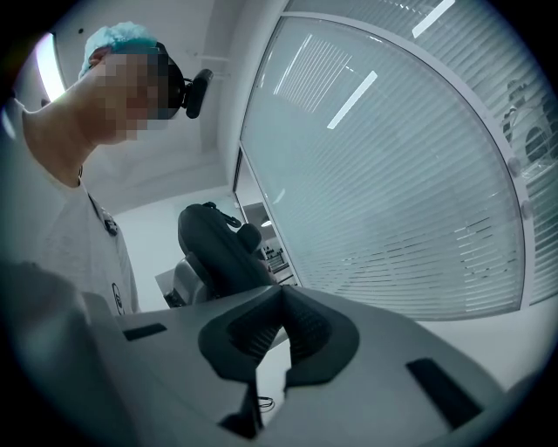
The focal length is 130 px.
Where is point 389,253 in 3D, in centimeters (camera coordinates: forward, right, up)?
(38.5, 38.9, -11.5)

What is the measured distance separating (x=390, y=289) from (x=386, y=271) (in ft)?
0.267

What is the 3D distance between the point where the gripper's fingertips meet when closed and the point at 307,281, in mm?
890

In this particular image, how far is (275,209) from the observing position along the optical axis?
97.8cm

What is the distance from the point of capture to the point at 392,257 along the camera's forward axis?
1.232ft

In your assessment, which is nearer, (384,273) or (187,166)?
(384,273)

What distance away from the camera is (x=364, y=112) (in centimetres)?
31.5

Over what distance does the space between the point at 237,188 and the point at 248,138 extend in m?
1.035

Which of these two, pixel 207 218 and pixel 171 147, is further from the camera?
pixel 171 147

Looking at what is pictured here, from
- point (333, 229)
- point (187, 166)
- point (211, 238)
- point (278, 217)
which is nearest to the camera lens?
point (211, 238)

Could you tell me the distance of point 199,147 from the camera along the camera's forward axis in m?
2.013

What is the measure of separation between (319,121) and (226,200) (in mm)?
1805

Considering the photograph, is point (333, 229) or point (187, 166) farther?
point (187, 166)

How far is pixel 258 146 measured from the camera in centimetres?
94.7

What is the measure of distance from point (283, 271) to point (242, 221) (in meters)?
1.039

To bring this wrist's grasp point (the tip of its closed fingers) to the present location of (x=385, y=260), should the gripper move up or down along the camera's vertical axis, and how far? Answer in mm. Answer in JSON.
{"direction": "down", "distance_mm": 92}

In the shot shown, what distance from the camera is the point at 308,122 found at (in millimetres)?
517

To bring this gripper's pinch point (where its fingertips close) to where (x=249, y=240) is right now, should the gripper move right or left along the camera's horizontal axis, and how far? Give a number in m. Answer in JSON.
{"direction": "left", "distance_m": 0.023}

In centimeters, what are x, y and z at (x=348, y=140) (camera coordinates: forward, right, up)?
(40.2, 24.6, 29.4)

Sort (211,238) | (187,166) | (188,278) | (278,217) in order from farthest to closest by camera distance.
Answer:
(187,166) → (278,217) → (211,238) → (188,278)

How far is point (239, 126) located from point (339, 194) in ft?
3.923

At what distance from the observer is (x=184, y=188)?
6.100 ft

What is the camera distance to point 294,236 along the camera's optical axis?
874 mm

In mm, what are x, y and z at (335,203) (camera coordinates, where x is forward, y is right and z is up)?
(539, 237, 76)

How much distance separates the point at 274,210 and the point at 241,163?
0.939m

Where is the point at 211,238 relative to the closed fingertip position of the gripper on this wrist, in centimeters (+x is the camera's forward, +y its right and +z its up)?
(0.3, -5.4, 3.8)

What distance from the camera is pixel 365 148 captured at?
1.189 feet
